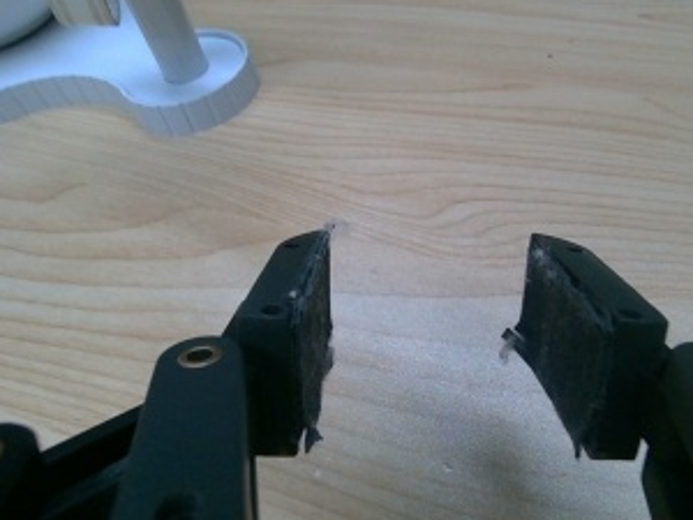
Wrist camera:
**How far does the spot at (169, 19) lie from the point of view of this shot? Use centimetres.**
20.4cm

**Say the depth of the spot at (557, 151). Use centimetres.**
18.0cm

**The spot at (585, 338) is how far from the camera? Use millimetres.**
76mm

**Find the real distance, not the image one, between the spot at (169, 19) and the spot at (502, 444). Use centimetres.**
19.6cm

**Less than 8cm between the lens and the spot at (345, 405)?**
No

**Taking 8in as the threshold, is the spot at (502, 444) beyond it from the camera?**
No

